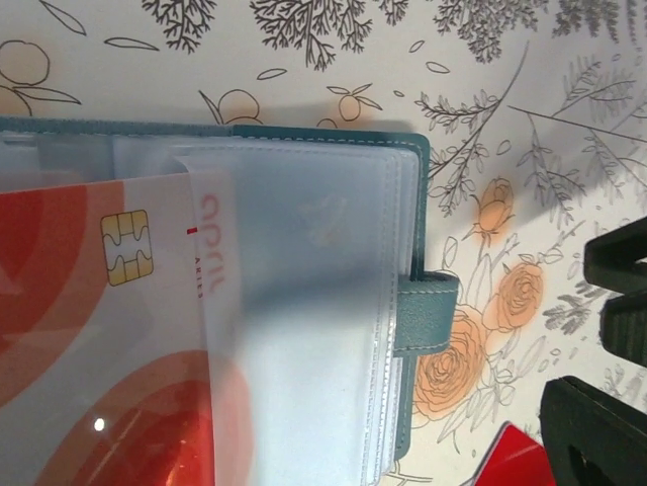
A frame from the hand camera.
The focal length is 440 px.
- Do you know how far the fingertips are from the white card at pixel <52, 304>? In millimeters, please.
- 58mm
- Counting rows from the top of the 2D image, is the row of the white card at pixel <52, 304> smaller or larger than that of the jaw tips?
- smaller
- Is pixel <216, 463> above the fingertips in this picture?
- no
